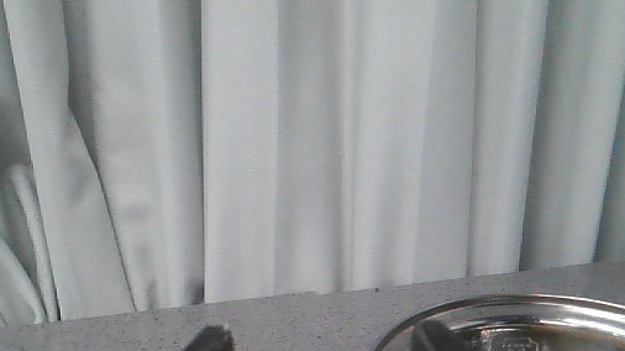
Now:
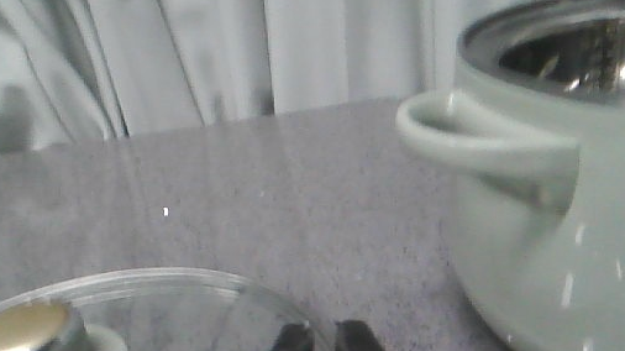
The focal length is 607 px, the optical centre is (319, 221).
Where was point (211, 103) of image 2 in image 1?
[145, 288]
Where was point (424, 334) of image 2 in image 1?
out of view
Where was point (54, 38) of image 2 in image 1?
[0, 228]
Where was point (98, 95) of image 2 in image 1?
[35, 278]
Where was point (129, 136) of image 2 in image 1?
[59, 320]
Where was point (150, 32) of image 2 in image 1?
[94, 229]
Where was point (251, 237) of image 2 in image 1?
out of view
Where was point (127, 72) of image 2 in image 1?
[68, 263]
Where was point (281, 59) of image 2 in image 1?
[214, 256]
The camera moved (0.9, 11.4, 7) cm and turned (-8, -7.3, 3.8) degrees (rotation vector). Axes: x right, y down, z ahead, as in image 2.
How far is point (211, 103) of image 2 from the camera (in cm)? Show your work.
Match in image 1: (145, 288)
Lens distortion: small
Corrected for the turn = (145, 288) rotated by (8, 7.3, -3.8) degrees = (229, 211)
Shift in y = 211 - 103 = 108 px
Pixels from centre = 211 - 221 = -10 px
Depth = (focal length × move down - pixels from centre × move ahead) / shift = (607 × 11.4 - (-10) × 7) / 108 = (6919.8 - (-70)) / 108 = 6989.8 / 108 = 64.7 cm
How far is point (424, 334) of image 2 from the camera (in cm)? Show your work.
Match in image 1: out of view, so can't triangulate
Depth ≈ 30.3 cm
